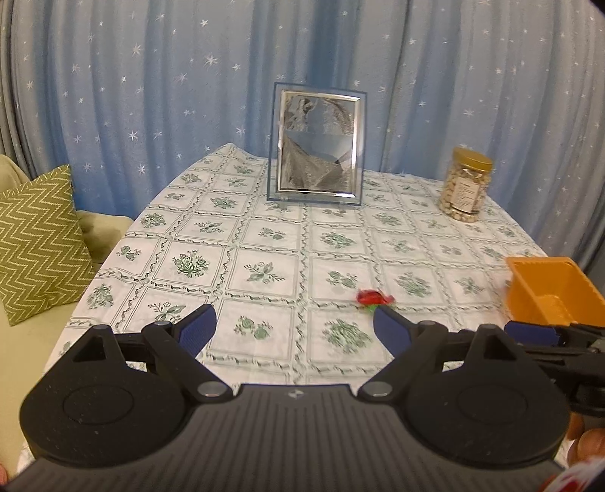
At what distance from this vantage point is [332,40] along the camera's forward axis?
0.615 meters

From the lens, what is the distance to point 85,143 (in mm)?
743

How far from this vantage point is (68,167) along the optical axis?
643mm

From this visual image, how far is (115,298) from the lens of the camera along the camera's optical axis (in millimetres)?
291

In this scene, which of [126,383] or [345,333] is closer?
[126,383]

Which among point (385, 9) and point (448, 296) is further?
point (385, 9)

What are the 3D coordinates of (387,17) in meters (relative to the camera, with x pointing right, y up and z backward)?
(0.218, 0.526, -0.490)

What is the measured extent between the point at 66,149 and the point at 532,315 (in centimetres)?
127.9

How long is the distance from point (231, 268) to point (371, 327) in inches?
7.40

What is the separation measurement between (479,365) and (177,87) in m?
0.833

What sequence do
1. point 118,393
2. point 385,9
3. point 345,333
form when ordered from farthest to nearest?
1. point 385,9
2. point 345,333
3. point 118,393

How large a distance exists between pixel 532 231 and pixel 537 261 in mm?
672

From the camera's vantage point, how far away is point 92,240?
714mm

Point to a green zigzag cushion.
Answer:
[36,246]

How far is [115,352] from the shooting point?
69 millimetres

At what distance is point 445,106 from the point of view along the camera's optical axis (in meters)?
0.668

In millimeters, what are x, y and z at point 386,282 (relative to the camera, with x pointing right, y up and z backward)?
(122, -57, -359)

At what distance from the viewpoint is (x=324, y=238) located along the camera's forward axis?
430 millimetres
